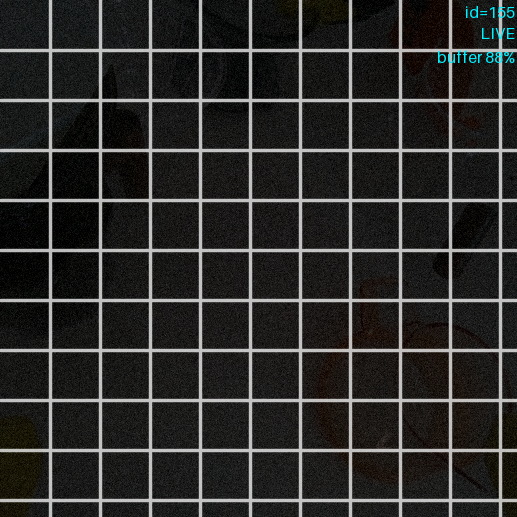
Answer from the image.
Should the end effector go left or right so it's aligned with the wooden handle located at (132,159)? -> Left.
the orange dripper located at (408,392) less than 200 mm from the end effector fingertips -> No.
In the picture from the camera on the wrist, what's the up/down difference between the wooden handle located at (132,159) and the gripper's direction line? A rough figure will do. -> Up: 17 mm.
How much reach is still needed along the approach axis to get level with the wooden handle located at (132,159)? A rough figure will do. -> 200 mm.
